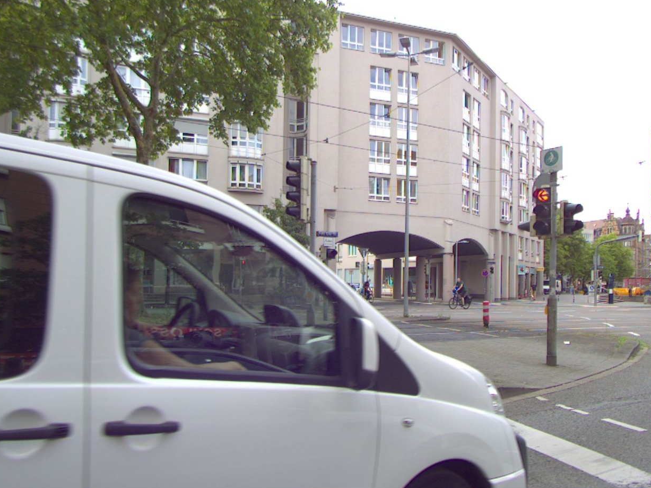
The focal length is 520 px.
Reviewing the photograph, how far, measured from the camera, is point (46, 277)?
1430 millimetres

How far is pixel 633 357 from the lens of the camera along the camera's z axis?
9800mm

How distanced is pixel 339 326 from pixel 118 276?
80cm

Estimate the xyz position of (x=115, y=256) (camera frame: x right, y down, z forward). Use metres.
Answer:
(-0.66, 0.04, 1.61)

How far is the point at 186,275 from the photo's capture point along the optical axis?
3.30 meters

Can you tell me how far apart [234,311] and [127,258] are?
1879 mm

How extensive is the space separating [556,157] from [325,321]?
861cm

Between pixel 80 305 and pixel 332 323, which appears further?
pixel 332 323

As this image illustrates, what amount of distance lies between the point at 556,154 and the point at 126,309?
932cm

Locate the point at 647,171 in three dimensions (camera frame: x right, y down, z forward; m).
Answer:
(33.80, -7.29, 56.43)

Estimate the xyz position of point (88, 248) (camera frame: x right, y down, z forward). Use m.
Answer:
(-0.71, 0.01, 1.53)

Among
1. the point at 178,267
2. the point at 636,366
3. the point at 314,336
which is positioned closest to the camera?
the point at 314,336

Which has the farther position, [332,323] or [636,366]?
[636,366]

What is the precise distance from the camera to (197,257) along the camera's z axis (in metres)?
3.24

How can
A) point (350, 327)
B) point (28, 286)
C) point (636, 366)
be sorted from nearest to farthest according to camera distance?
point (28, 286) < point (350, 327) < point (636, 366)

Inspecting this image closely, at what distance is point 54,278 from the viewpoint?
5.02 ft

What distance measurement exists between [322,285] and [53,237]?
3.15ft

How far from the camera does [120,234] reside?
5.28ft

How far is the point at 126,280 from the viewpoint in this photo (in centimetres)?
158

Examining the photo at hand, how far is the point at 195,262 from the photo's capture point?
3.35m

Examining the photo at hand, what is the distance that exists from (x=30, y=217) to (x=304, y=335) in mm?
1391

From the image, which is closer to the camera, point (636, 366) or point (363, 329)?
point (363, 329)

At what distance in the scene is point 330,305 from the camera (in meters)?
2.05
